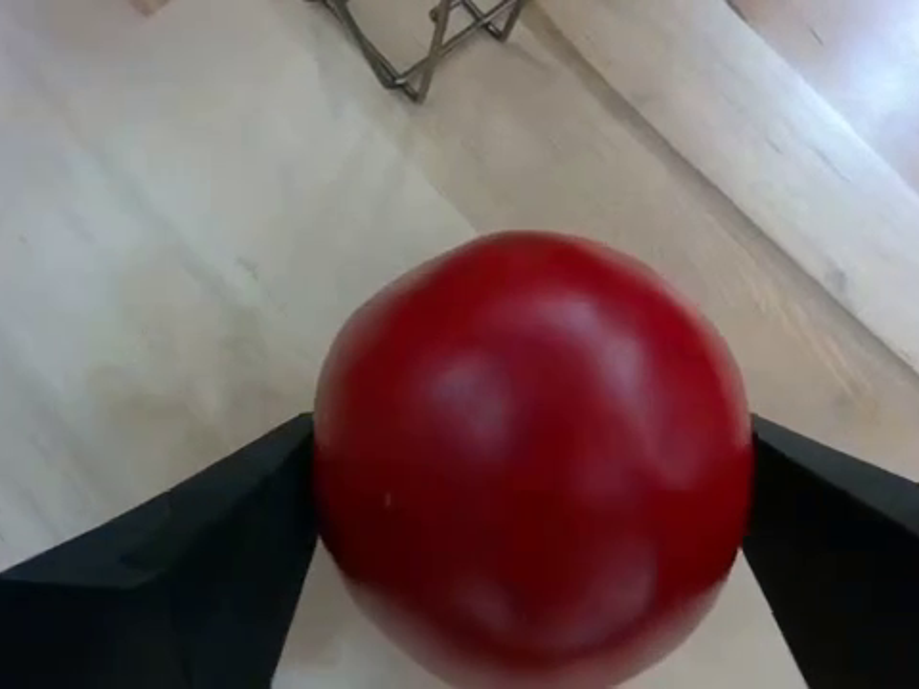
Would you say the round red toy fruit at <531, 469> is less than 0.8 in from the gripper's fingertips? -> No.
